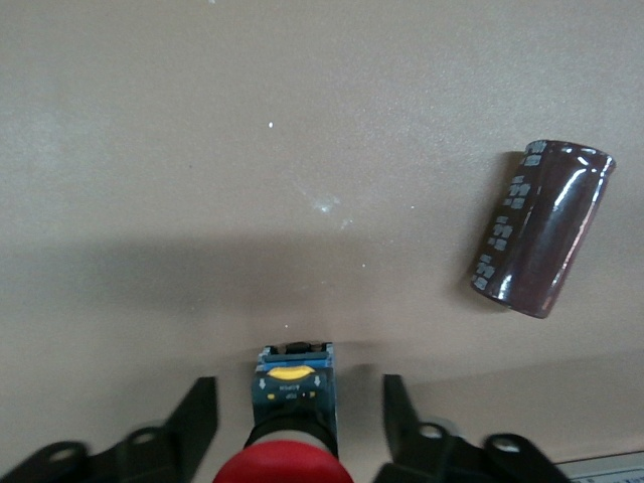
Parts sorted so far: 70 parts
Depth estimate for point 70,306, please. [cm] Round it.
Roughly 16 centimeters.
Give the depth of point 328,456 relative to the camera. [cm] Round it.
Roughly 10 centimeters.
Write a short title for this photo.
Capacitor and push-button switch near a gripper
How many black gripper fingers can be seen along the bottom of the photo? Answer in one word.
Two
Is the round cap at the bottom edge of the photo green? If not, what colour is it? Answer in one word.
Red
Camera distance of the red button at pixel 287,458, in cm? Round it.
Roughly 10 centimeters.
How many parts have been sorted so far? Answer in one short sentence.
70 parts have been sorted so far.
